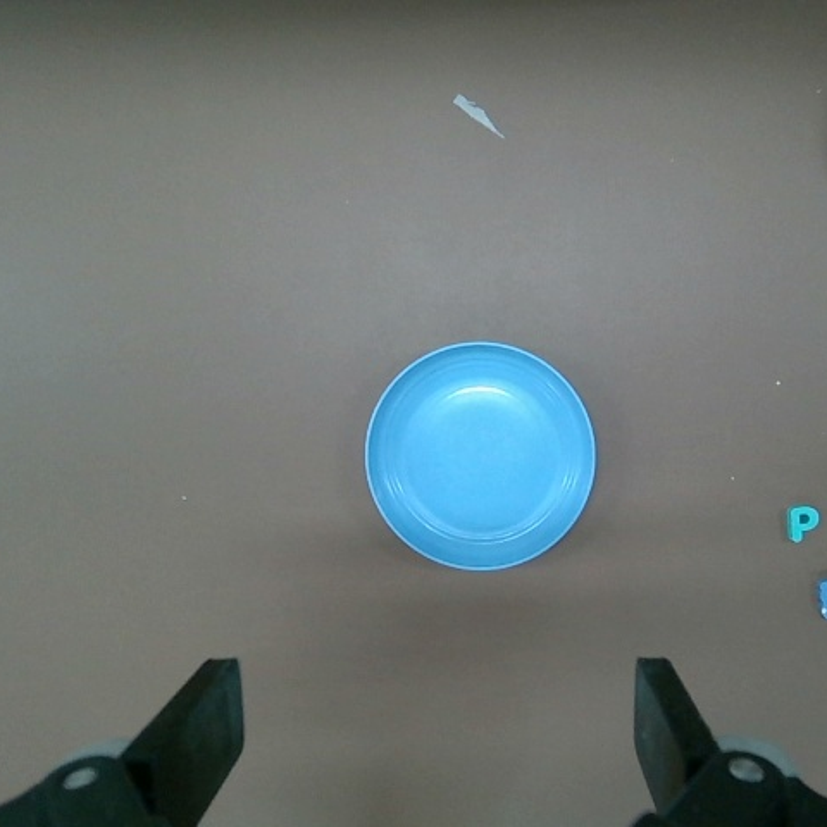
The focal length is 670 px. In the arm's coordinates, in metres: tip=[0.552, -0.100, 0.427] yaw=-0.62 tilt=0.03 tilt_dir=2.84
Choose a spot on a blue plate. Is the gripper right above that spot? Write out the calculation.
Blue plate: at (479, 438)
Going straight down, the gripper lands at: (483, 445)
Offset right in the picture ≈ -0.004 m
Offset up in the picture ≈ 0.006 m
Picture right, in the arm's axes = (cos(yaw), sin(yaw)) = (cos(-0.62), sin(-0.62)) = (0.814, -0.581)
Picture up, in the arm's axes = (-sin(yaw), cos(yaw)) = (0.581, 0.814)
Move = offset right × picture right + offset up × picture up = -0.004 × (0.814, -0.581) + 0.006 × (0.581, 0.814) = (0.000, 0.007) m
New position = tip + move = (0.552, -0.100) + (0.000, 0.007) = (0.552, -0.093) m
Length of the move = √(0.000² + 0.007²) = 0.007 m
Lined up (within 0.02 m)? 0.007 < 0.02, so yes
